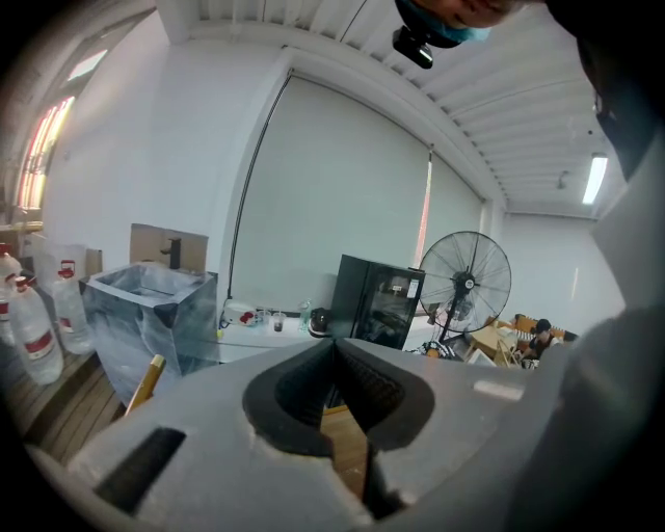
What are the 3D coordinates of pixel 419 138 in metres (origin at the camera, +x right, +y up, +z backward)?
(1.055, 1.509, -1.476)

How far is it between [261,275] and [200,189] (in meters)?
0.729

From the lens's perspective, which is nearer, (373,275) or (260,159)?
(373,275)

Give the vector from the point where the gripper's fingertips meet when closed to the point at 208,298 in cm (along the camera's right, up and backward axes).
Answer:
(-66.7, -14.2, -58.3)

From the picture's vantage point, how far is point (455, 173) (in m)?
1.815

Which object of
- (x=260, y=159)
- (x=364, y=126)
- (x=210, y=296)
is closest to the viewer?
(x=210, y=296)

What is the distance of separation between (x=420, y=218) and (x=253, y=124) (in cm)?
178.6

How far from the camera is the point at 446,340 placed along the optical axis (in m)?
1.739

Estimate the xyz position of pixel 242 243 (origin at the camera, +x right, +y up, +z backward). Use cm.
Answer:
(-66.5, 13.6, -106.1)

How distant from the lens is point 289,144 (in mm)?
1048

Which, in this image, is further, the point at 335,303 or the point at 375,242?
the point at 375,242

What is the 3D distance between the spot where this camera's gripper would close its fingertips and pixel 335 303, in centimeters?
100.1

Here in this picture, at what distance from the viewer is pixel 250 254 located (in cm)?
109.4

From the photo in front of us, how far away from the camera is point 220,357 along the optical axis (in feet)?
2.999

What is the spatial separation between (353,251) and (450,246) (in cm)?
81.6

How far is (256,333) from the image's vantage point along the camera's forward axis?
40.00 inches

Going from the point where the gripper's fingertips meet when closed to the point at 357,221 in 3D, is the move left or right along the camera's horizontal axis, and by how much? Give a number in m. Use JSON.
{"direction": "right", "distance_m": 0.214}

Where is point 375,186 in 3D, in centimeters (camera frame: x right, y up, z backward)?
(40.1, 70.9, -136.0)

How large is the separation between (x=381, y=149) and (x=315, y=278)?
1417 mm

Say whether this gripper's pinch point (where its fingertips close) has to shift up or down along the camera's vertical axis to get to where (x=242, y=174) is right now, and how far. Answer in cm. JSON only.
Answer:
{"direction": "up", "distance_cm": 64.2}

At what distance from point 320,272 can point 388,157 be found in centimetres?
132.4

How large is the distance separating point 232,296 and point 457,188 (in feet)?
10.139

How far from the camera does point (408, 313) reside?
0.857 meters

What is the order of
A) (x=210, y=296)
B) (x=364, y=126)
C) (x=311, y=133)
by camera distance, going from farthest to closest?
(x=364, y=126) > (x=311, y=133) > (x=210, y=296)

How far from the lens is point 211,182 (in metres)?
0.745

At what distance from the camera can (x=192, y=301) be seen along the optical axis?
1.678ft
